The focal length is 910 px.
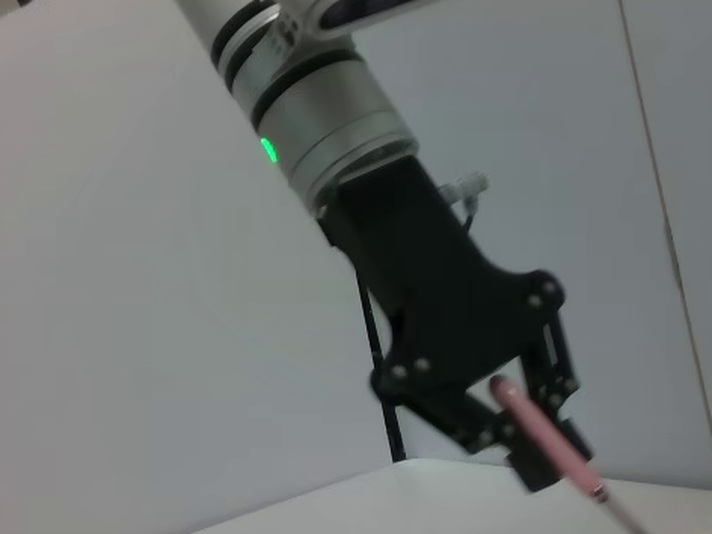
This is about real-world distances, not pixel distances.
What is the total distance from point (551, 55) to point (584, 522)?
0.377m

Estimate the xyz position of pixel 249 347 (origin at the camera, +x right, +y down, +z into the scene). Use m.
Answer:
(-0.115, 0.087, 0.986)

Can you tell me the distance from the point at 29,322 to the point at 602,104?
0.566 metres

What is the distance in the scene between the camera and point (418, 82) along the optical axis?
914mm

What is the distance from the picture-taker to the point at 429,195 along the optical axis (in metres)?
0.355

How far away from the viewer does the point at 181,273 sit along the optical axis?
0.960m

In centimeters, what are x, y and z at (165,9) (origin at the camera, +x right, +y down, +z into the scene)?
(-20.3, -27.3, 98.1)

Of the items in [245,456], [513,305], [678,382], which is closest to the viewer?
[513,305]

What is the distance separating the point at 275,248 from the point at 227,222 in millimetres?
61

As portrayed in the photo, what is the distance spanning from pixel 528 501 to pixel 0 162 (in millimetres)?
587

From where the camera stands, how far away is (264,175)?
101.4 cm

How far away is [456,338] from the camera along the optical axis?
1.140 feet

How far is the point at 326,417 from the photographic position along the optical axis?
1.019m

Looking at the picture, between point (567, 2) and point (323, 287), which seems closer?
point (567, 2)

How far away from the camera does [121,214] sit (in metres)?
0.938

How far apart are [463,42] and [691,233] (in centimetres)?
28.7

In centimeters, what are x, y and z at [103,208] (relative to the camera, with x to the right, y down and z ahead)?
(-25.6, -5.9, 93.0)

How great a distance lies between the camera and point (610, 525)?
67.7 cm

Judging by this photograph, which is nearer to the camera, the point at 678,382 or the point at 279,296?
the point at 678,382

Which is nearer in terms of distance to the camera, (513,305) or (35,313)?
(513,305)

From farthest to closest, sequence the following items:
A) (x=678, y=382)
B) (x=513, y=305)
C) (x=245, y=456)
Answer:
(x=245, y=456)
(x=678, y=382)
(x=513, y=305)

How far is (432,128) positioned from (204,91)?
10.18 inches

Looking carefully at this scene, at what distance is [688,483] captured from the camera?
733 millimetres
